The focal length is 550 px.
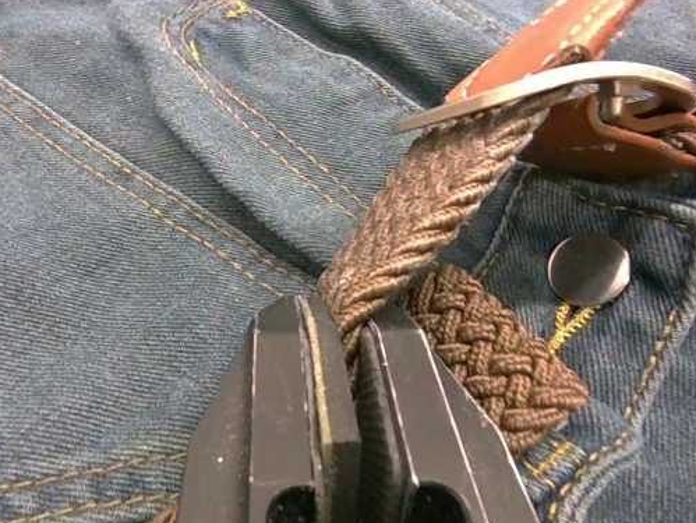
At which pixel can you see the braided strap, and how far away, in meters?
[421, 209], 0.085 meters

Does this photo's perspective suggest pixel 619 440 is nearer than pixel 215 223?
Yes

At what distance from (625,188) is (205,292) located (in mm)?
89

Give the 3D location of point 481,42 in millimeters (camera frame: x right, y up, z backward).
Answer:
(40, 66, -171)

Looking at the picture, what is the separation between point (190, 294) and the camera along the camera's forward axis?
0.112 meters

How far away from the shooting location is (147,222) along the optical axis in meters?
0.124

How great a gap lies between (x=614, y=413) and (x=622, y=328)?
18mm

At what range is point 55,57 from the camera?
164mm

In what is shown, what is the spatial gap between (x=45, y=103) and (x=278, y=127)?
0.067 metres

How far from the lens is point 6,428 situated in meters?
0.090

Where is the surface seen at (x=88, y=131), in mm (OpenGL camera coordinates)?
(-69, 35, -143)

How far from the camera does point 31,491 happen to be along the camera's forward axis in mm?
84

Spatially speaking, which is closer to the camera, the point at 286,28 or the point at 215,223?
the point at 215,223

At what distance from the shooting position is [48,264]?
0.376ft

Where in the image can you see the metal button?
(587, 267)

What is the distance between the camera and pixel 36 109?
0.485 ft

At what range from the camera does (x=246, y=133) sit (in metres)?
0.142

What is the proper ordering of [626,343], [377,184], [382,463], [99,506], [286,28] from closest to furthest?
1. [382,463]
2. [99,506]
3. [626,343]
4. [377,184]
5. [286,28]
